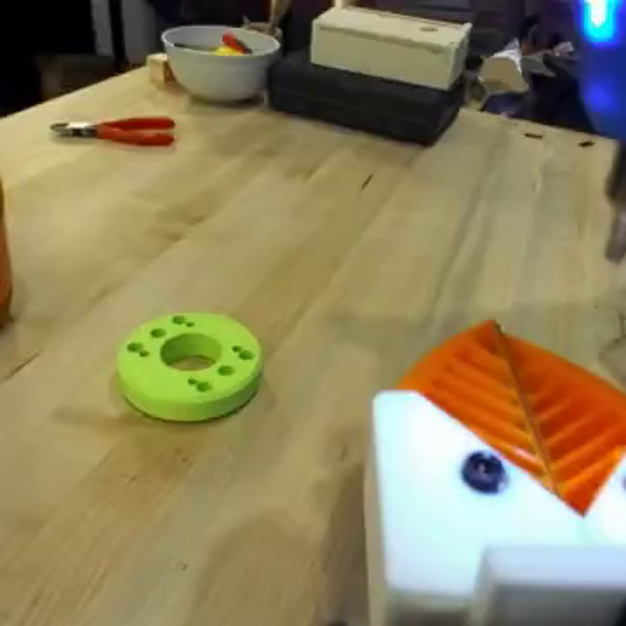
(1) From this photo, how wide is the green disc at x=192, y=355? (in m)
Solution: 0.085
